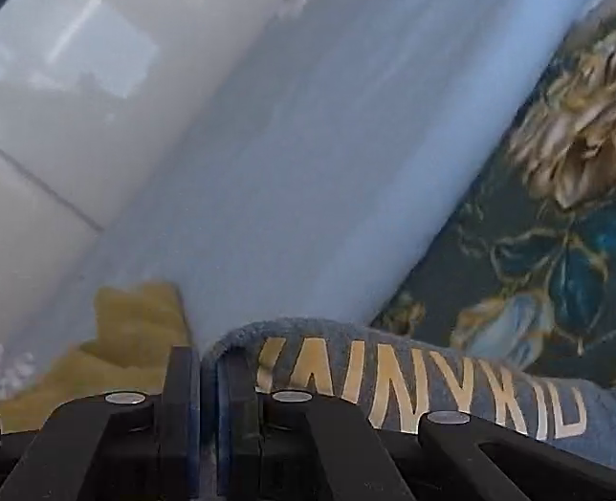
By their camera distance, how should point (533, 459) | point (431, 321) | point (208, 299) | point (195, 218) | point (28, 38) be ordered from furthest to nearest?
1. point (28, 38)
2. point (195, 218)
3. point (208, 299)
4. point (431, 321)
5. point (533, 459)

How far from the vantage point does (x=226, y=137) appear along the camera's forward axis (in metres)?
1.067

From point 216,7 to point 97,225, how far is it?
65.4 cm

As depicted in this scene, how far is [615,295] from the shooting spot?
34.5 centimetres

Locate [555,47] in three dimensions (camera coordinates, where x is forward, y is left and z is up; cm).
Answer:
(52.6, -19.8, 15.4)

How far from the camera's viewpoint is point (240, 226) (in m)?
0.714

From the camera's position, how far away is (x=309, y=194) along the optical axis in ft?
2.041

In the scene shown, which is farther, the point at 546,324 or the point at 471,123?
the point at 471,123

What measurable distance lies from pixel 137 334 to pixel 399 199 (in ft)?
0.982

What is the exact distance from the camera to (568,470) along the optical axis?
0.081 meters

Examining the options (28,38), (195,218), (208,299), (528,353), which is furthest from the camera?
(28,38)

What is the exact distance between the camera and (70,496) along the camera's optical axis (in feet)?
0.231

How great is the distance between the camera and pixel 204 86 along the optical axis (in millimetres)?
1830

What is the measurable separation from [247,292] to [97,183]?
1306 millimetres

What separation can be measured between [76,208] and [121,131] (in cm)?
23.4

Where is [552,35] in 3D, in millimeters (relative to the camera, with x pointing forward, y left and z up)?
(521, -195, 162)

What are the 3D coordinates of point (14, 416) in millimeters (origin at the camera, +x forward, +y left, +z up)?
(621, 269, -160)

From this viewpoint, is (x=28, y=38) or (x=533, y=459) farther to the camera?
(x=28, y=38)

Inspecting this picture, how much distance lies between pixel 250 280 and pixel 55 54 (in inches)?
52.48

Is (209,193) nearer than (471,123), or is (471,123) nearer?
(471,123)

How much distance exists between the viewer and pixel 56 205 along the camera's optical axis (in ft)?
5.816

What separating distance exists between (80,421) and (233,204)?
0.685 metres

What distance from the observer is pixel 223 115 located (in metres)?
1.200
